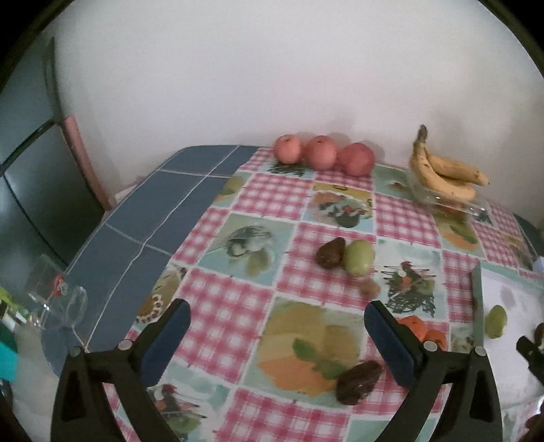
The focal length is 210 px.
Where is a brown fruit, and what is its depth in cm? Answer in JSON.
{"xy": [329, 255], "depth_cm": 26.0}
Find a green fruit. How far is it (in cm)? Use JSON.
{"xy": [357, 255], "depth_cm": 24.7}
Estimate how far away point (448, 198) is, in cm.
28.3
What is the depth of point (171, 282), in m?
0.276
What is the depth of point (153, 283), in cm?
27.4
